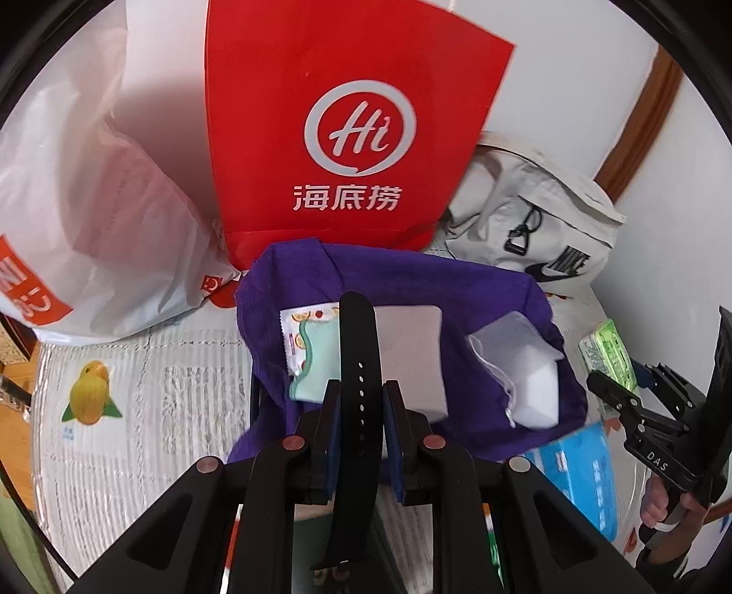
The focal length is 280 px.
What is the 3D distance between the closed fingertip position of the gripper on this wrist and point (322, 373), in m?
0.084

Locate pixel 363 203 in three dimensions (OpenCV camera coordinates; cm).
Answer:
(0.2, -10.3, 23.8)

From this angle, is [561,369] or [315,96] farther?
[561,369]

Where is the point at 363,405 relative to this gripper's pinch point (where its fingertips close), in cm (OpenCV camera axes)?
(0.1, 0.1, -2.2)

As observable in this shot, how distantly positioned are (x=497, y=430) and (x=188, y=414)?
27.3cm

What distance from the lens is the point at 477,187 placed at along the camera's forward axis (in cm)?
27.2

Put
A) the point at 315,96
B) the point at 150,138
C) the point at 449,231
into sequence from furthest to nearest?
the point at 449,231 → the point at 150,138 → the point at 315,96

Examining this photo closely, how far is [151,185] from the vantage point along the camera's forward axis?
0.471ft

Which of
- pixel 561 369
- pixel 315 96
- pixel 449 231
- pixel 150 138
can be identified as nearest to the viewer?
pixel 315 96

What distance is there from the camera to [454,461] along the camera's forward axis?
69 mm

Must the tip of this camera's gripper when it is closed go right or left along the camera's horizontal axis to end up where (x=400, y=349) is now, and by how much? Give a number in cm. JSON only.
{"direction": "right", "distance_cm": 2.8}

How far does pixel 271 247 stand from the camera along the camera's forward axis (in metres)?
0.249

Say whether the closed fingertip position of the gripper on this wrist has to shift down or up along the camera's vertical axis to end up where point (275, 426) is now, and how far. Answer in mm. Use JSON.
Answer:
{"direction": "down", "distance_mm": 43}

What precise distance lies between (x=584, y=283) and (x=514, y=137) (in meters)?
0.286

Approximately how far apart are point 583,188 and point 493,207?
164mm

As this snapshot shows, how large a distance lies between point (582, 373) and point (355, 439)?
1.232 feet

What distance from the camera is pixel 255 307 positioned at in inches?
8.26

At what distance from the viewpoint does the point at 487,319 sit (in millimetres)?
304

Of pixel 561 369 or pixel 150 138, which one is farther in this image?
pixel 561 369

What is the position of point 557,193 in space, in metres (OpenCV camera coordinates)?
(0.224, -0.142, 0.240)

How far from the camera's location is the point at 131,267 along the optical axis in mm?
145

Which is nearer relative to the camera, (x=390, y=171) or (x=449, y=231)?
(x=390, y=171)

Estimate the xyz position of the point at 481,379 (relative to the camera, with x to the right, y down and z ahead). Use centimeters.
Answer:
(11.9, 6.2, 25.8)

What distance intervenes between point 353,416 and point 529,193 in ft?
0.962

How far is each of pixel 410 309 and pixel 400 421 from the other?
5.30 inches

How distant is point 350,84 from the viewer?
14.0cm

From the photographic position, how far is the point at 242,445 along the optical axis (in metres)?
0.157
